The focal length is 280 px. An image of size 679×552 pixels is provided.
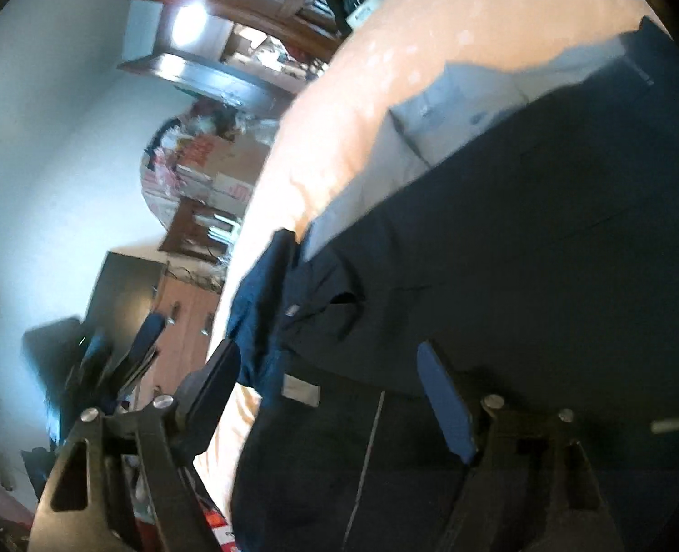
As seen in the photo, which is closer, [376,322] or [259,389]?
[376,322]

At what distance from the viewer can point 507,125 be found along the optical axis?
15.0 cm

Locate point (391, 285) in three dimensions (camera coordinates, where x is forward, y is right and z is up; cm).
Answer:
(20.3, 3.8, -0.7)

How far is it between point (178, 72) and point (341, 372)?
2647 millimetres

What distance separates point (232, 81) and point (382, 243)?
249.2cm

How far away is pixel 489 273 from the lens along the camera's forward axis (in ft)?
0.46

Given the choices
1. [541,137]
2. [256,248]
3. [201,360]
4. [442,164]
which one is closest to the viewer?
[541,137]

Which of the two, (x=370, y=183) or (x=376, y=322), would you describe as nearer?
(x=376, y=322)

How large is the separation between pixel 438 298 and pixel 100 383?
26.2 centimetres

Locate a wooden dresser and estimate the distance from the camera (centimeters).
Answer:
[184,331], 122.8 centimeters

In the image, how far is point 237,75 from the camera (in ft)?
6.28

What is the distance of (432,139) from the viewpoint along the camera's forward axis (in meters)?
0.24

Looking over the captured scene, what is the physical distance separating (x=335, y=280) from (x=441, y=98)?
8.53 inches

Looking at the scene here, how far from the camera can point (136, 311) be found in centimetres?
125.0

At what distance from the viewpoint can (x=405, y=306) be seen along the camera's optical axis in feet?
0.61

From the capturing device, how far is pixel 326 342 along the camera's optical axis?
0.24 meters

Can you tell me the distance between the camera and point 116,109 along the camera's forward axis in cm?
143.2

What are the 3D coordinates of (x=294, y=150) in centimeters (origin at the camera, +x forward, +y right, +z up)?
(70.7, -12.1, 34.4)
